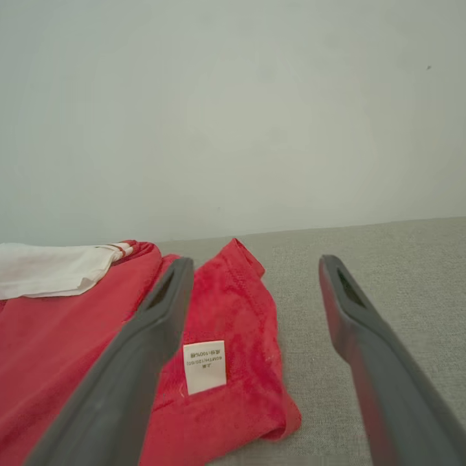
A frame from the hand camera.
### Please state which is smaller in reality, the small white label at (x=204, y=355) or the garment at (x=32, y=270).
The small white label.

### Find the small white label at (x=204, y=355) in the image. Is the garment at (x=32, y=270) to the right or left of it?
Left.

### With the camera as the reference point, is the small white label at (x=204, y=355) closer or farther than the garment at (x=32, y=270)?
Closer.

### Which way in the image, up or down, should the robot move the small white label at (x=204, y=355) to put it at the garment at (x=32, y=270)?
Up.

